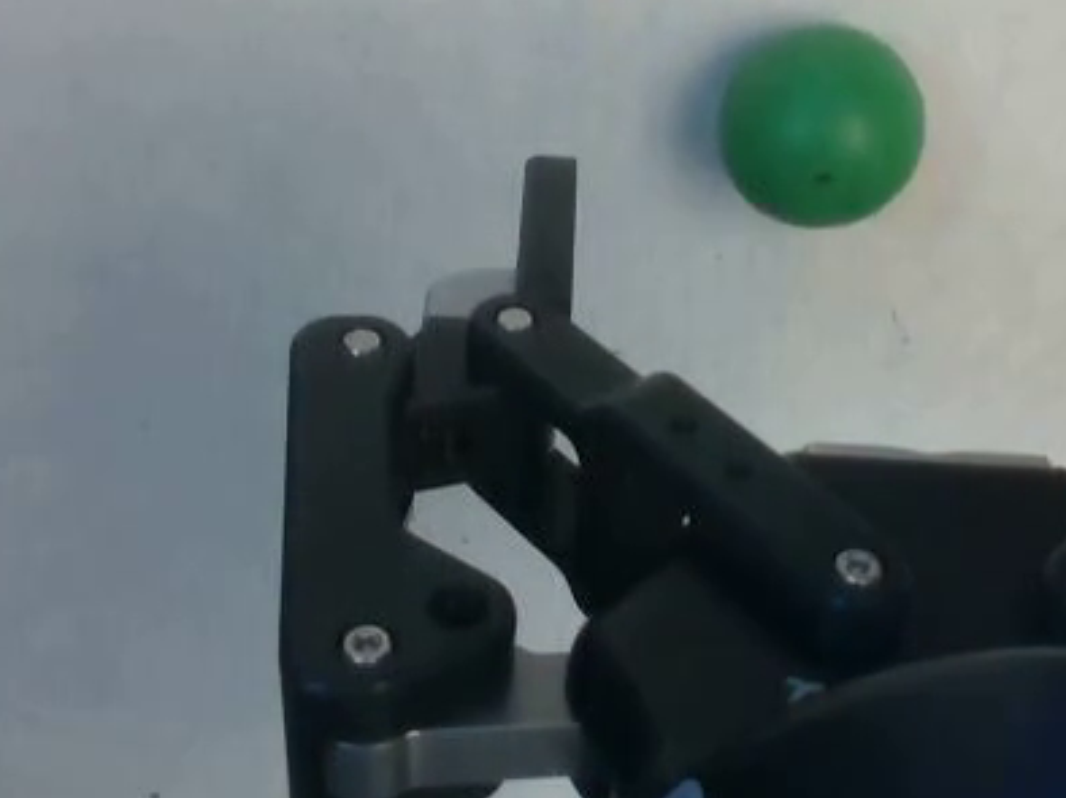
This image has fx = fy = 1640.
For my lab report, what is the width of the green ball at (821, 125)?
0.043 metres.
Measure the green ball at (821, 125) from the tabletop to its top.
0.041 metres.
